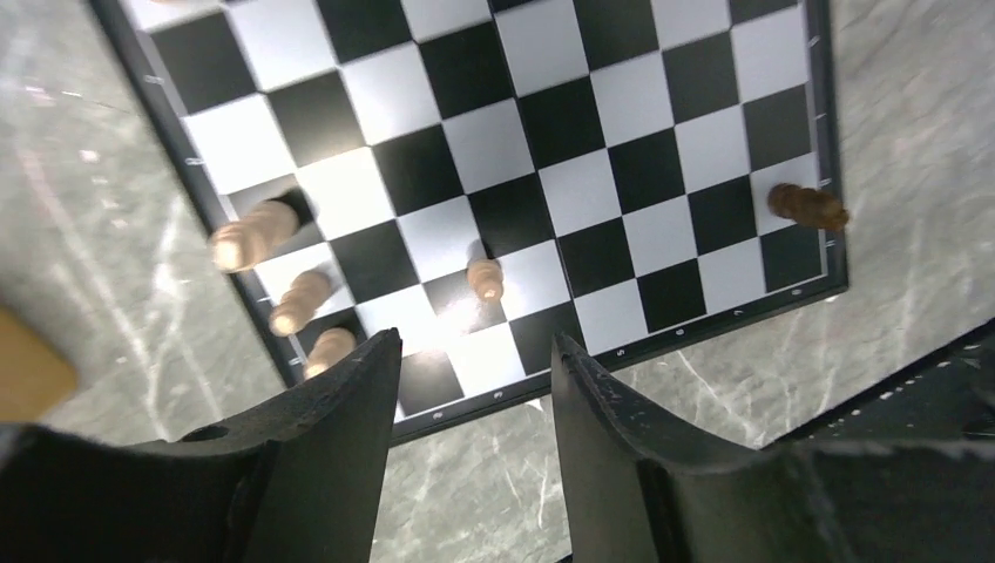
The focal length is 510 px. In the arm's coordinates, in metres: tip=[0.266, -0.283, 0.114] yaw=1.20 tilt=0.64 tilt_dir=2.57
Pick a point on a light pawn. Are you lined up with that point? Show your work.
Light pawn: at (484, 278)
Where the gripper would land if it went straight down: (456, 274)
Offset right in the image ≈ 0.011 m
Offset up in the image ≈ 0.003 m
Image right, in the arm's axes = (cos(yaw), sin(yaw)) = (cos(1.20), sin(1.20)) = (0.362, 0.932)
Image up, in the arm's axes = (-sin(yaw), cos(yaw)) = (-0.932, 0.362)
Move = offset right × image right + offset up × image up = 0.011 × (0.362, 0.932) + 0.003 × (-0.932, 0.362) = (0.001, 0.011) m
New position = tip + move = (0.266, -0.283) + (0.001, 0.011) = (0.267, -0.272) m
Length of the move = √(0.001² + 0.011²) = 0.011 m
Lined up (within 0.02 m)? 0.011 < 0.02, so yes
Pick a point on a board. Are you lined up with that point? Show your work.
Board: at (586, 141)
Where the gripper would land if it went straight down: (456, 274)
Offset right in the image ≈ 0.056 m
Offset up in the image ≈ 0.059 m
Image right, in the arm's axes = (cos(yaw), sin(yaw)) = (cos(1.20), sin(1.20)) = (0.362, 0.932)
Image up, in the arm's axes = (-sin(yaw), cos(yaw)) = (-0.932, 0.362)
Move = offset right × image right + offset up × image up = 0.056 × (0.362, 0.932) + 0.059 × (-0.932, 0.362) = (-0.035, 0.074) m
New position = tip + move = (0.266, -0.283) + (-0.035, 0.074) = (0.231, -0.209) m
Length of the move = √((-0.035)² + 0.074²) = 0.082 m
Lined up (within 0.02 m)? 0.082 ≥ 0.02, so no
